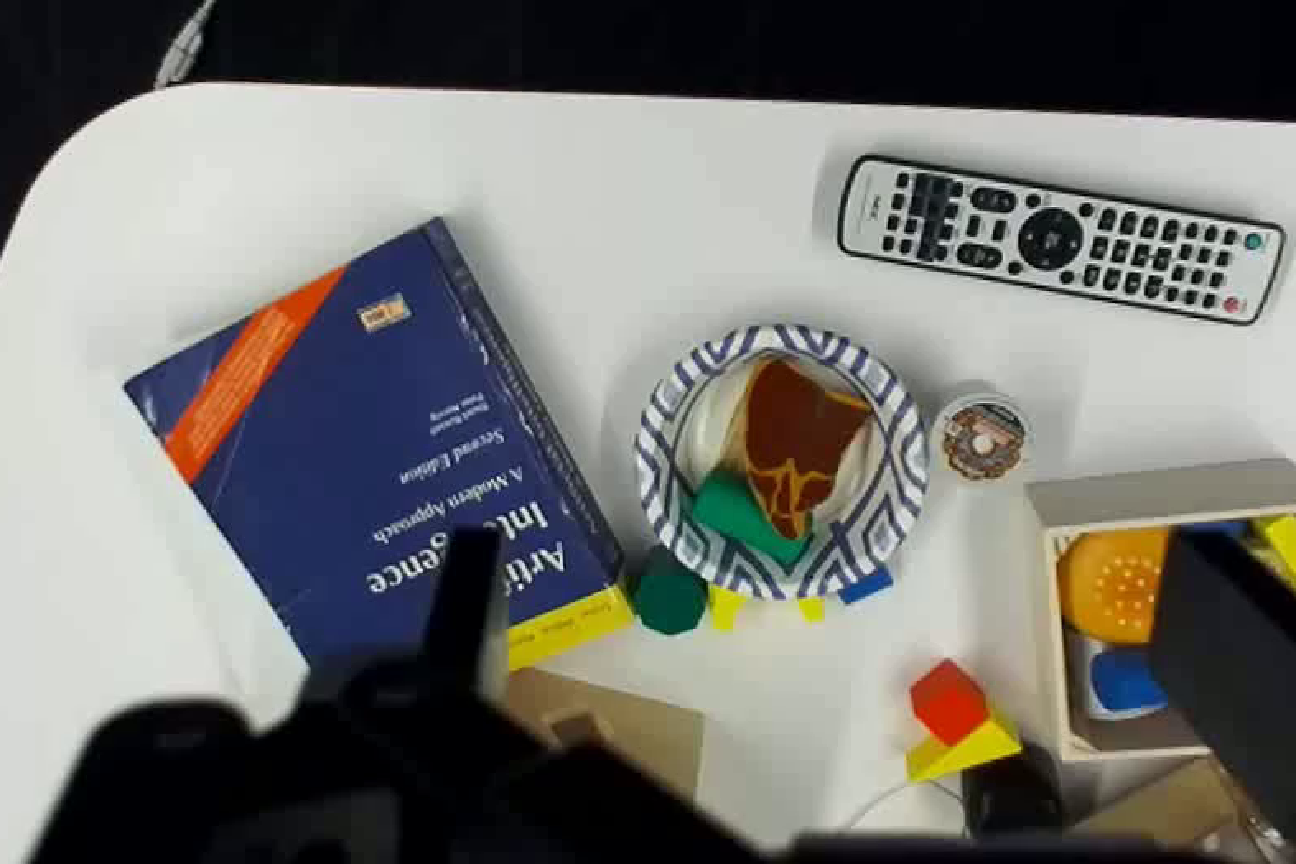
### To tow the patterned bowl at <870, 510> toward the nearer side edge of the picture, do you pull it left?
no

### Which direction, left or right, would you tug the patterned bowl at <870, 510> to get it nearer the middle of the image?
left

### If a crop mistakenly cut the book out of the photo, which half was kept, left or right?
right

